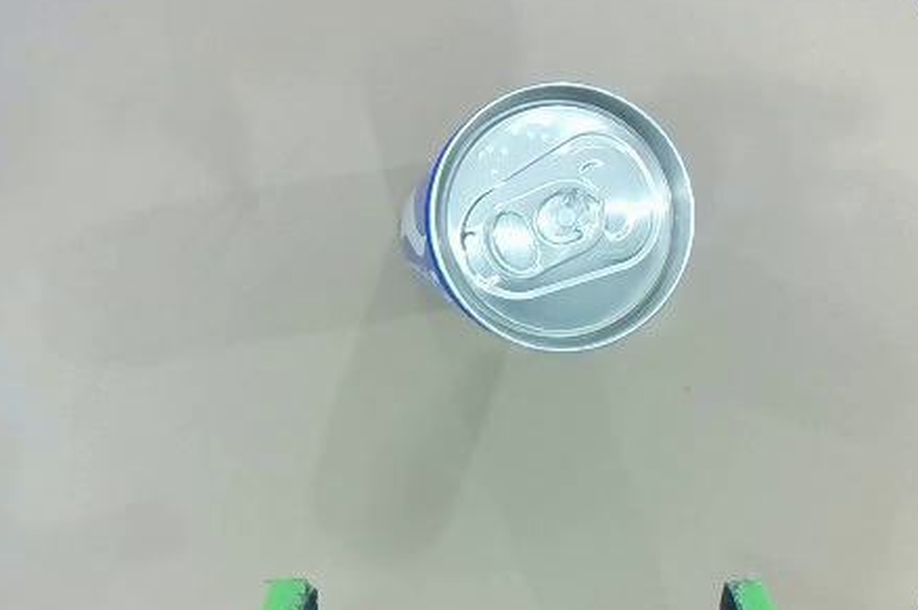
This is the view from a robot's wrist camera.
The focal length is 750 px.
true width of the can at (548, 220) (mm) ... 53
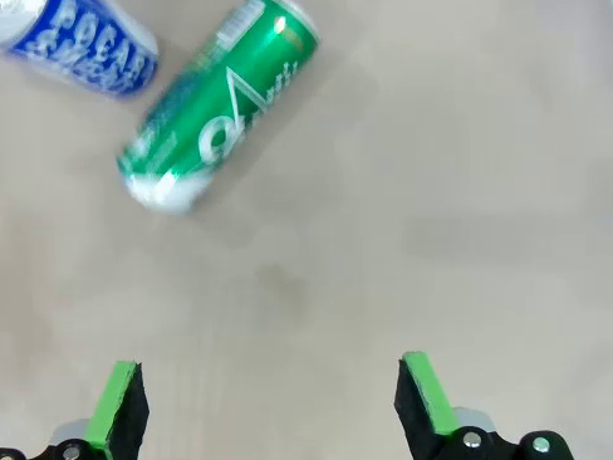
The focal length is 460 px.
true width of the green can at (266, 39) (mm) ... 49
